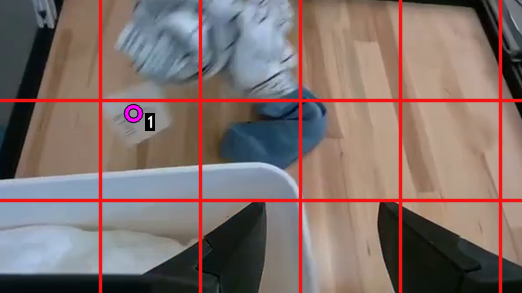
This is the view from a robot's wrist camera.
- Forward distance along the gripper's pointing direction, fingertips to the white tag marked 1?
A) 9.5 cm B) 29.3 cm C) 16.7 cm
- B) 29.3 cm
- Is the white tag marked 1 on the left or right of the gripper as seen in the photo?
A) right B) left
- B) left
